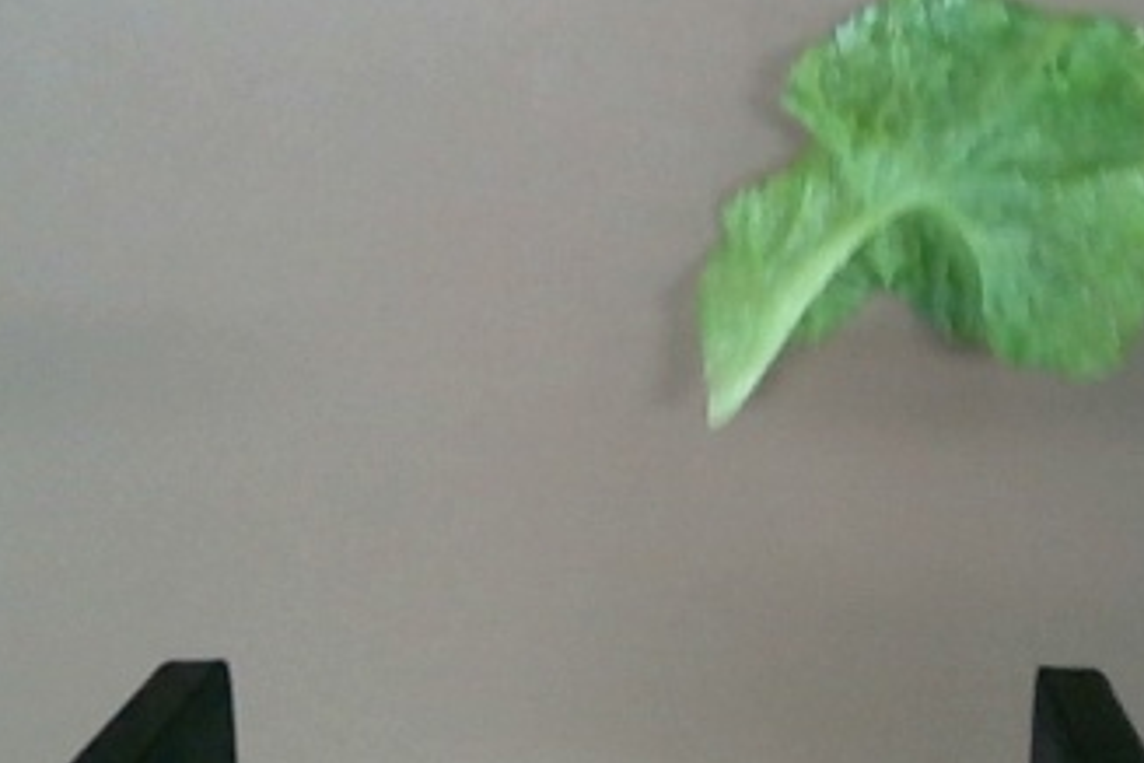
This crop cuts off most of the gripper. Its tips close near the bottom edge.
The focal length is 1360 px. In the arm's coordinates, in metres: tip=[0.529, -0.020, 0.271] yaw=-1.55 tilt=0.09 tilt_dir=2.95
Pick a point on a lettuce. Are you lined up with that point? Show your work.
Lettuce: pixel (970, 201)
Going straight down, the gripper lands at: (701, 278)
Offset right in the image ≈ 0.081 m
Offset up in the image ≈ 0.026 m
Image right, in the arm's axes = (cos(yaw), sin(yaw)) = (cos(-1.55), sin(-1.55)) = (0.021, -1.000)
Image up, in the arm's axes = (-sin(yaw), cos(yaw)) = (1.000, 0.021)
Move = offset right × image right + offset up × image up = 0.081 × (0.021, -1.000) + 0.026 × (1.000, 0.021) = (0.028, -0.080) m
Target = tip + move = (0.529, -0.020) + (0.028, -0.080) = (0.557, -0.100) m
Distance to move = √(0.028² + (-0.080)²) = 0.085 m
Lined up (within 0.02 m)? 0.085 ≥ 0.02, so no
